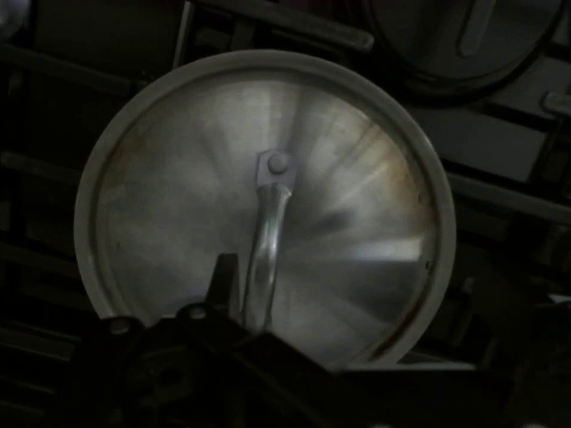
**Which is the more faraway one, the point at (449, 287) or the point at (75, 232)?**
The point at (449, 287).

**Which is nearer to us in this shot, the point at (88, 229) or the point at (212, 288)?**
The point at (212, 288).

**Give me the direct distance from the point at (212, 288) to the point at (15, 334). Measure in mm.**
193mm.

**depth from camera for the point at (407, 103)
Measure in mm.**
244mm.

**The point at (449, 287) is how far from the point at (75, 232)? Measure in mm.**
218mm.

